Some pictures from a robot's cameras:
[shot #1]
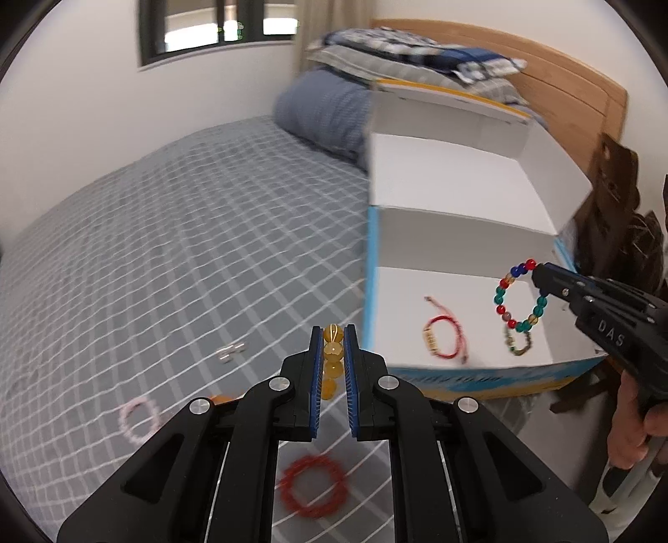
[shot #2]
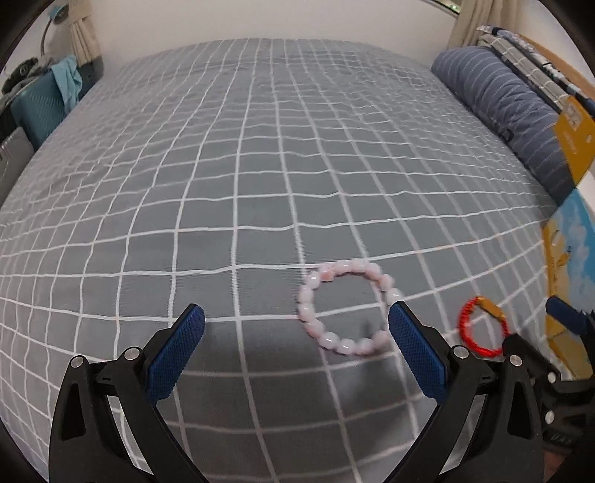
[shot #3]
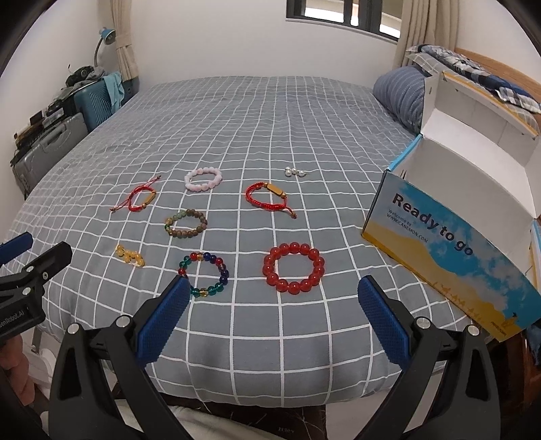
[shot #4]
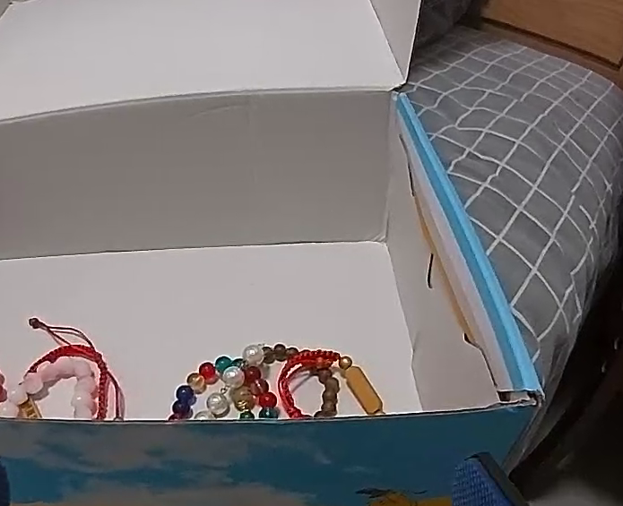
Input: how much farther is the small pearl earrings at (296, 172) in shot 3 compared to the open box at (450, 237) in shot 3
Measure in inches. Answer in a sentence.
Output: Behind the open box at (450, 237) in shot 3, at a greater camera distance, sits the small pearl earrings at (296, 172) in shot 3, by 8.2 inches.
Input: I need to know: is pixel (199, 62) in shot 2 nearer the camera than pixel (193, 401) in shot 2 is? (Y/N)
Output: N.
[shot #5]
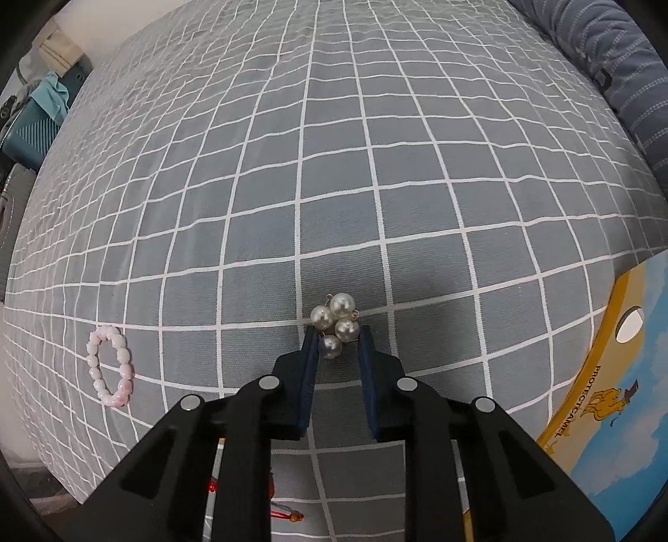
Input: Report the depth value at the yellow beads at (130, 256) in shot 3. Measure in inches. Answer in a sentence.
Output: The yellow beads at (130, 256) in shot 3 appears at a camera distance of 9.4 inches.
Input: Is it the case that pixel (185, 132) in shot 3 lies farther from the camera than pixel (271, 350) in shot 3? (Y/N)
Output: Y.
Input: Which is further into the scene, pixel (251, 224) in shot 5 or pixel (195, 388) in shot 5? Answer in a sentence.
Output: Of the two, pixel (251, 224) in shot 5 and pixel (195, 388) in shot 5, the farther is pixel (251, 224) in shot 5.
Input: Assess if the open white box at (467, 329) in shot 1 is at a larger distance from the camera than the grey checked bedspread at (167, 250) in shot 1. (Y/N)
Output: N.
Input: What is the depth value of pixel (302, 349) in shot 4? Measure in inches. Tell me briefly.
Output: Pixel (302, 349) in shot 4 sits 12.2 inches from the camera.
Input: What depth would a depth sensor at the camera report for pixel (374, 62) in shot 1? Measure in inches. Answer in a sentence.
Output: The z-distance from the camera to pixel (374, 62) in shot 1 is 22.2 inches.
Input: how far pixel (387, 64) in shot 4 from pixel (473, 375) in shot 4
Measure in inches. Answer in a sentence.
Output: The distance from pixel (387, 64) in shot 4 to pixel (473, 375) in shot 4 is 8.5 inches.
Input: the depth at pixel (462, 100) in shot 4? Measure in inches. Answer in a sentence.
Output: From the look of it, pixel (462, 100) in shot 4 is 22.9 inches from the camera.
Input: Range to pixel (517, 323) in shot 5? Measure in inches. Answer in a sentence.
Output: Pixel (517, 323) in shot 5 has a depth from the camera of 4.6 inches.
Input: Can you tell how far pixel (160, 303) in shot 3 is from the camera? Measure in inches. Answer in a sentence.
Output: From the lens, pixel (160, 303) in shot 3 is about 3.0 inches away.
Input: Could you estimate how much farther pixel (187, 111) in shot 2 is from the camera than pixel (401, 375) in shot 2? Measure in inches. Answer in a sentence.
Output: The distance from the camera to pixel (187, 111) in shot 2 minus the distance to pixel (401, 375) in shot 2 comes out to 8.3 inches.
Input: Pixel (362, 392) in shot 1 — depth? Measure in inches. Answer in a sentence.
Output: The distance from the camera to pixel (362, 392) in shot 1 is 2.8 inches.
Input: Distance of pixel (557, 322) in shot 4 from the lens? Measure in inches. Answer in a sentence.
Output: Looking through the camera, pixel (557, 322) in shot 4 is about 15.1 inches away.
